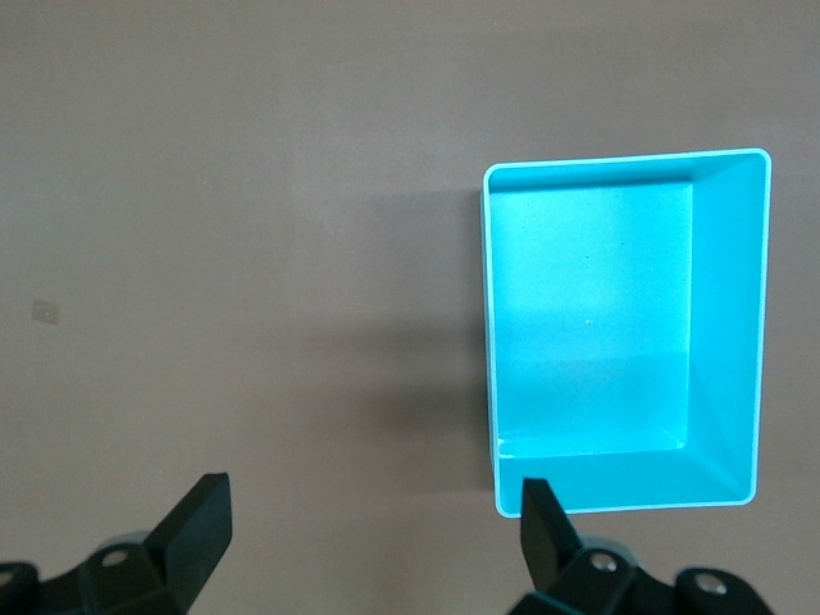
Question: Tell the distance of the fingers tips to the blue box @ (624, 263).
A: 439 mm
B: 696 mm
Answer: A: 439 mm

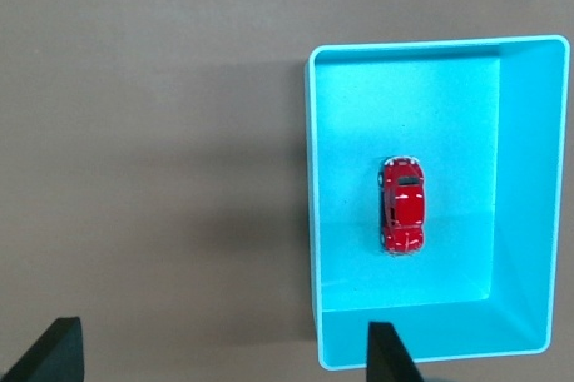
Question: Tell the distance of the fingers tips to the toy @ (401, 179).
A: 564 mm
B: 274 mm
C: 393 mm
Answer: C: 393 mm

